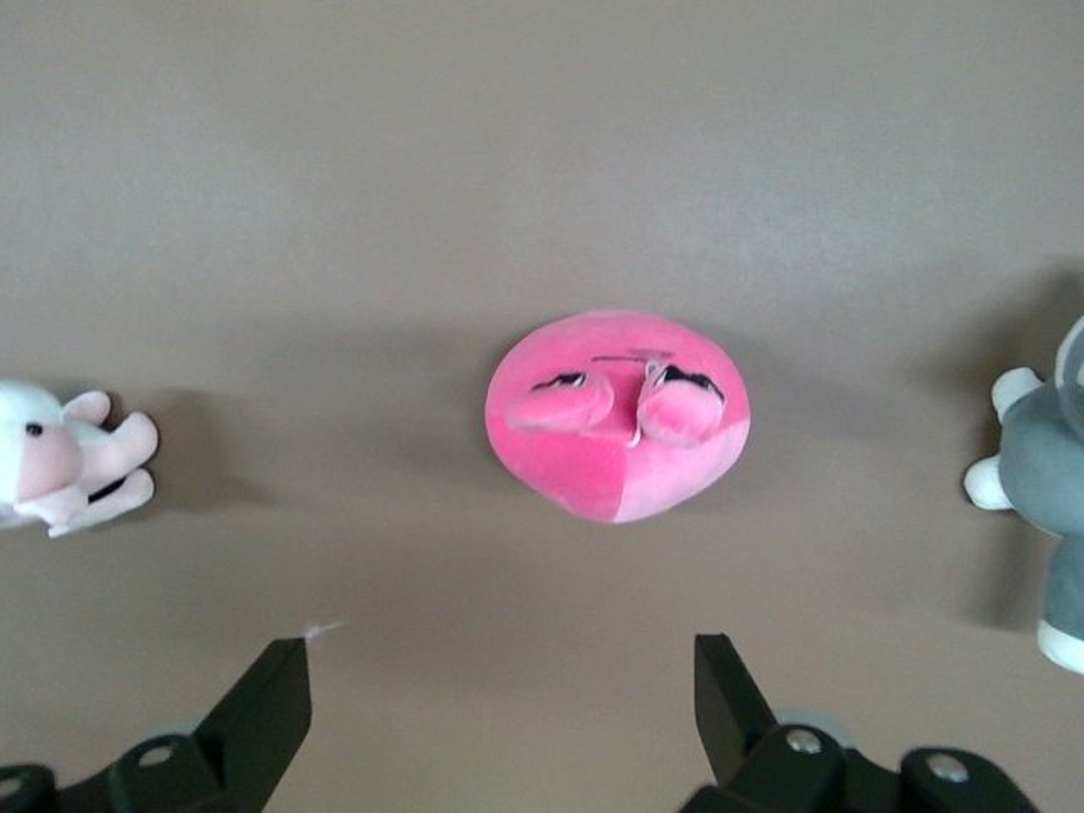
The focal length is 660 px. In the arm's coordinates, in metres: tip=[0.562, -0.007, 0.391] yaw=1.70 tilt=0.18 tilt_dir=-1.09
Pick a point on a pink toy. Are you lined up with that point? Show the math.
Pink toy: pixel (615, 407)
Where the gripper would land: (592, 436)
Error right in the image ≈ 0.014 m
Error up in the image ≈ 0.018 m
Image right, in the arm's axes = (cos(yaw), sin(yaw)) = (cos(1.70), sin(1.70)) = (-0.129, 0.992)
Image up, in the arm's axes = (-sin(yaw), cos(yaw)) = (-0.992, -0.129)
Move = error right × image right + error up × image up = 0.014 × (-0.129, 0.992) + 0.018 × (-0.992, -0.129) = (-0.020, 0.012) m
Goal = tip + move = (0.562, -0.007) + (-0.020, 0.012) = (0.542, 0.005) m
Length of the move = √((-0.020)² + 0.012²) = 0.023 m
Lined up (within 0.02 m)? 0.023 ≥ 0.02, so no
